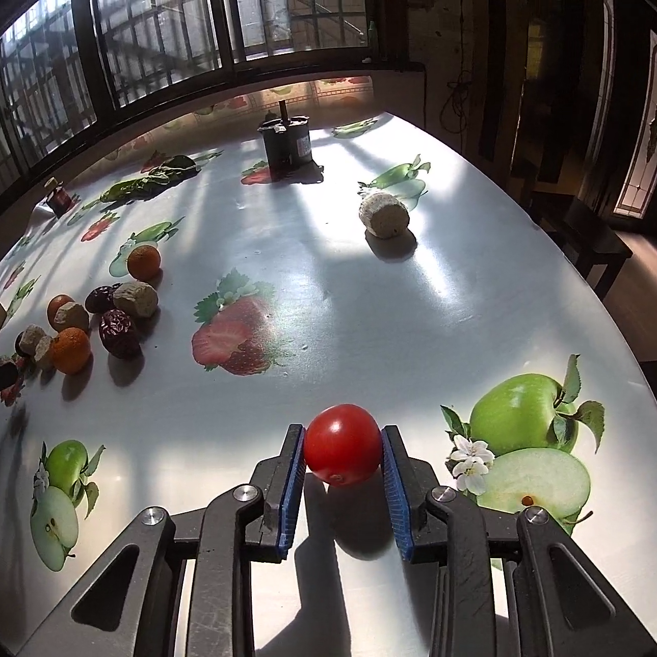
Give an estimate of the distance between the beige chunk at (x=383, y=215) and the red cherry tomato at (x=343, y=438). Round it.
Approximately 0.17 meters.

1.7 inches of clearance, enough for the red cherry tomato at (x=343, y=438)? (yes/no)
yes

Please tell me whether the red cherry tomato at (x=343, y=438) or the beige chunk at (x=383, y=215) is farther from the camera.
The beige chunk is deeper.

